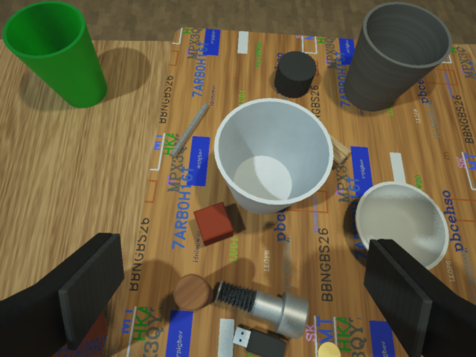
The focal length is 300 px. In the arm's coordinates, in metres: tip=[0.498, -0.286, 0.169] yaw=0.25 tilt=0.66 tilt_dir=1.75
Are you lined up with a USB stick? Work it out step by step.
USB stick: pixel (259, 343)
Where the gripper would land if it went straight down: (232, 283)
Gap right in the picture ~ 0.023 m
Gap up in the picture ~ -0.044 m
Picture right, in the arm's axes = (cos(yaw), sin(yaw)) = (cos(0.25), sin(0.25)) = (0.969, 0.247)
Picture up, in the arm's axes = (-sin(yaw), cos(yaw)) = (-0.247, 0.969)
Move = gap right * picture right + gap up * picture up = 0.023 * (0.969, 0.247) + (-0.044) * (-0.247, 0.969) = (0.033, -0.037) m
Target = tip + move = (0.498, -0.286) + (0.033, -0.037) = (0.531, -0.323) m
Length of the move = sqrt(0.033**2 + (-0.037)**2) = 0.050 m
Lined up (within 0.02 m)? 0.050 >= 0.02, so no
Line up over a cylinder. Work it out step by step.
Cylinder: pixel (193, 292)
Where the gripper would land if it went straight down: (232, 283)
Gap right in the picture ~ -0.025 m
Gap up in the picture ~ -0.009 m
Picture right, in the arm's axes = (cos(yaw), sin(yaw)) = (cos(0.25), sin(0.25)) = (0.969, 0.247)
Picture up, in the arm's axes = (-sin(yaw), cos(yaw)) = (-0.247, 0.969)
Move = gap right * picture right + gap up * picture up = -0.025 * (0.969, 0.247) + (-0.009) * (-0.247, 0.969) = (-0.022, -0.015) m
Target = tip + move = (0.498, -0.286) + (-0.022, -0.015) = (0.476, -0.301) m
Length of the move = sqrt((-0.022)**2 + (-0.015)**2) = 0.027 m
Lined up already (within 0.02 m)? 0.027 >= 0.02, so no
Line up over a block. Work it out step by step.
Block: pixel (213, 224)
Where the gripper would land if it went straight down: (232, 283)
Gap right in the picture ~ -0.017 m
Gap up in the picture ~ 0.046 m
Picture right, in the arm's axes = (cos(yaw), sin(yaw)) = (cos(0.25), sin(0.25)) = (0.969, 0.247)
Picture up, in the arm's axes = (-sin(yaw), cos(yaw)) = (-0.247, 0.969)
Move = gap right * picture right + gap up * picture up = -0.017 * (0.969, 0.247) + 0.046 * (-0.247, 0.969) = (-0.028, 0.040) m
Target = tip + move = (0.498, -0.286) + (-0.028, 0.040) = (0.470, -0.246) m
Length of the move = sqrt((-0.028)**2 + 0.040**2) = 0.049 m
Lined up already (within 0.02 m)? 0.049 >= 0.02, so no
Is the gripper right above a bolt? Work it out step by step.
Bolt: pixel (268, 307)
Where the gripper would land if it went straight down: (232, 283)
Gap right in the picture ~ 0.029 m
Gap up in the picture ~ -0.018 m
Picture right, in the arm's axes = (cos(yaw), sin(yaw)) = (cos(0.25), sin(0.25)) = (0.969, 0.247)
Picture up, in the arm's axes = (-sin(yaw), cos(yaw)) = (-0.247, 0.969)
Move = gap right * picture right + gap up * picture up = 0.029 * (0.969, 0.247) + (-0.018) * (-0.247, 0.969) = (0.033, -0.010) m
Target = tip + move = (0.498, -0.286) + (0.033, -0.010) = (0.531, -0.296) m
Length of the move = sqrt(0.033**2 + (-0.010)**2) = 0.034 m
Lined up (within 0.02 m)? 0.034 >= 0.02, so no
